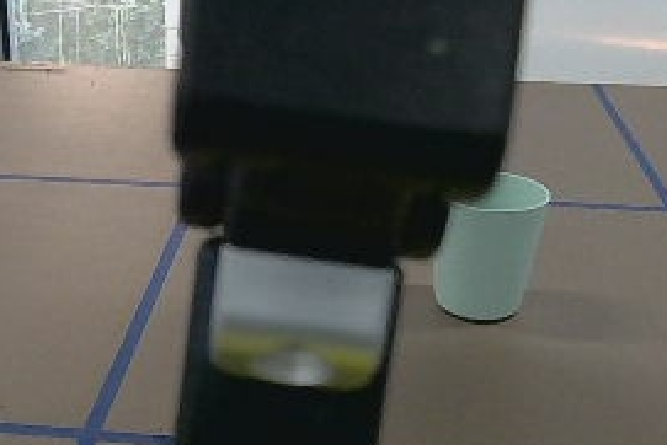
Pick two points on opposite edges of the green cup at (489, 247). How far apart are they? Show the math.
True size ≈ 10.6 cm
Endpoints: (467, 317), (512, 174)
Apparent size = sqrt((512 - 467)^2 + (317 - 174)^2) = 150 px
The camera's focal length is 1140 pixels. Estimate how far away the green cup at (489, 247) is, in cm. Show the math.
Distance = focal length * true size / apparent size = 1140 * 10.6 / 150 = 80.6 cm
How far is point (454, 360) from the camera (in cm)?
72.4
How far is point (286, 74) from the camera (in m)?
0.110
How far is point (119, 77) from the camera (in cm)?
132.1
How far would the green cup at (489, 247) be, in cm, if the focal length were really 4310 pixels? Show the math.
Distance = focal length * true size / apparent size = 4310 * 10.6 / 150 = 304.6 cm
